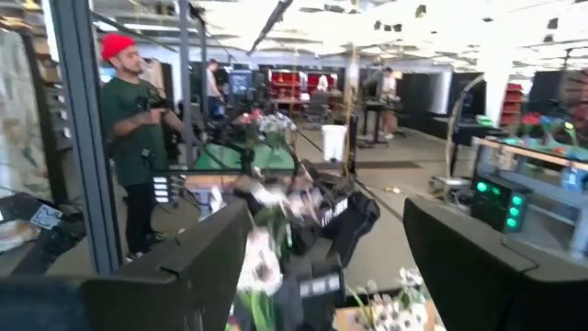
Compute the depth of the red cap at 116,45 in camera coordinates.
Approximately 167.5 centimetres.
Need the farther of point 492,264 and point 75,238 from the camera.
Point 75,238.
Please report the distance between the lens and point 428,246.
Approximately 9.0 centimetres.
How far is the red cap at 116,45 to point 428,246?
Approximately 201.4 centimetres.
